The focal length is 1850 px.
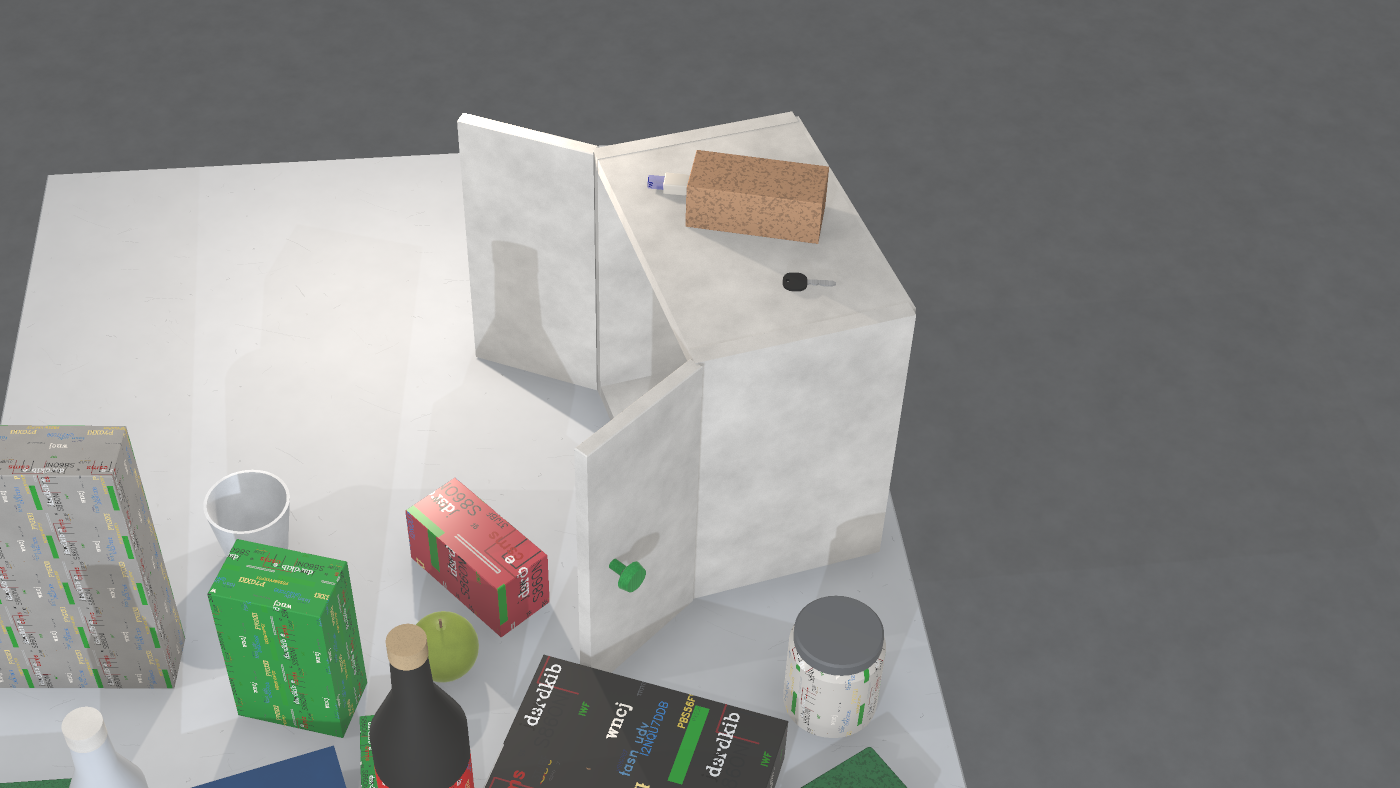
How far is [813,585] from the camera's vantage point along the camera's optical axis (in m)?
1.79

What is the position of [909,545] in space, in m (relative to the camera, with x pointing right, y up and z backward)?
(0.332, -0.240, -2.941)

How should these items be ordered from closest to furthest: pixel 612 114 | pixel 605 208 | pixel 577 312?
1. pixel 605 208
2. pixel 577 312
3. pixel 612 114

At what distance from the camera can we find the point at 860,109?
3.74 meters

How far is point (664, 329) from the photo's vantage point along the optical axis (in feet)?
6.30

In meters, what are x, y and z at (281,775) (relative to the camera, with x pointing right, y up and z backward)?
(-0.356, -0.325, -1.579)

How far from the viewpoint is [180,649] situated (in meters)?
1.71

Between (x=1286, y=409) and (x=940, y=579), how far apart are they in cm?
73.9

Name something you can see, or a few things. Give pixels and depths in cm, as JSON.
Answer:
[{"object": "box", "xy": [756, 196], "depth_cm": 162.9}]

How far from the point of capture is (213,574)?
1.78 metres

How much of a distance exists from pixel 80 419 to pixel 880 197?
6.379 feet

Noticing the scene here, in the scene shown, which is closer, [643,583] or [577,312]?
[643,583]

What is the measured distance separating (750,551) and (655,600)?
10.9cm

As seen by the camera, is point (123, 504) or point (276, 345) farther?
point (276, 345)

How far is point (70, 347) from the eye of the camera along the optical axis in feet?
6.53

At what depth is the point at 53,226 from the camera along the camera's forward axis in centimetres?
212.5

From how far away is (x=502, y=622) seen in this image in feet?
5.65

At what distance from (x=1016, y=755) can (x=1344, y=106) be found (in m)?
1.80
